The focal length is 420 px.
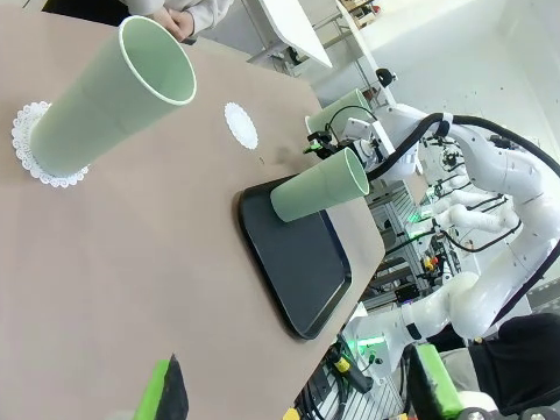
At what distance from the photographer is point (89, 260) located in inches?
14.79

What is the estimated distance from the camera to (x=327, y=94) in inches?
169.88

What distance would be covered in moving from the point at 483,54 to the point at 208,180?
5291mm

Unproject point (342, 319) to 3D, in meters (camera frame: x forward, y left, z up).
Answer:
(0.815, -0.124, -0.218)

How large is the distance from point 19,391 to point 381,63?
183.71 inches

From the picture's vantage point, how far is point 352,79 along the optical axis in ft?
13.641

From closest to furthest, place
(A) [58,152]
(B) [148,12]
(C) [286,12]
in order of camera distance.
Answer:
(A) [58,152] → (B) [148,12] → (C) [286,12]

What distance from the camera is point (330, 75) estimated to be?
13.933ft

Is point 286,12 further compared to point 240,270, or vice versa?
point 286,12

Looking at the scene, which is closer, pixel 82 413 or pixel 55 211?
pixel 82 413

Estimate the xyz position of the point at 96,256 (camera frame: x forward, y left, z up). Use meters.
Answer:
(0.384, 0.180, -0.045)

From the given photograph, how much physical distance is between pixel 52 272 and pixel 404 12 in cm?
420.1

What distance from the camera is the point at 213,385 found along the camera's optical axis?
1.476 ft

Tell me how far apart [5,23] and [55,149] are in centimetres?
17.7

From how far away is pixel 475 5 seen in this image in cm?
353.4

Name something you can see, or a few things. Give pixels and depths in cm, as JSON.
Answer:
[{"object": "tray", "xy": [306, 269], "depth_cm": 75.9}, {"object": "scalloped coaster", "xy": [25, 139], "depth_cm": 35.0}, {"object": "bare coaster", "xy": [238, 125], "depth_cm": 74.9}]

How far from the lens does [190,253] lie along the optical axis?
0.509m

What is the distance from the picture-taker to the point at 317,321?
27.91 inches
